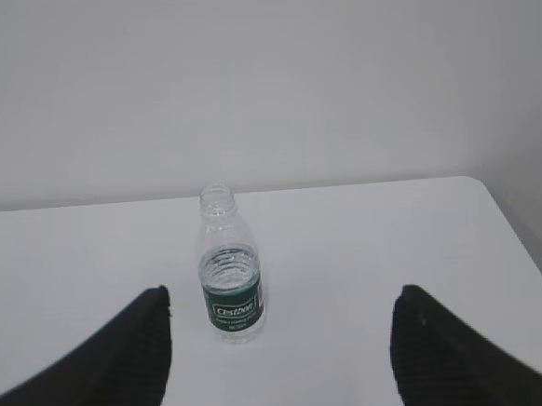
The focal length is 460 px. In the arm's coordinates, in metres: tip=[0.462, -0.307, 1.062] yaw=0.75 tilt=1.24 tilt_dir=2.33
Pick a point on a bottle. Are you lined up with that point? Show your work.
Bottle: at (230, 270)
Going straight down, the gripper lands: below the picture
Offset right in the picture ≈ -0.043 m
Offset up in the picture ≈ 0.199 m
Picture right, in the arm's axes = (cos(yaw), sin(yaw)) = (cos(0.75), sin(0.75)) = (0.732, 0.682)
Picture up, in the arm's axes = (-sin(yaw), cos(yaw)) = (-0.682, 0.732)
Move = offset right * picture right + offset up * picture up = -0.043 * (0.732, 0.682) + 0.199 * (-0.682, 0.732) = (-0.167, 0.116) m
Goal = tip + move = (0.462, -0.307) + (-0.167, 0.116) = (0.295, -0.191) m
Length of the move = sqrt((-0.167)^2 + 0.116^2) = 0.203 m
Lined up (within 0.02 m)? 0.203 >= 0.02, so no
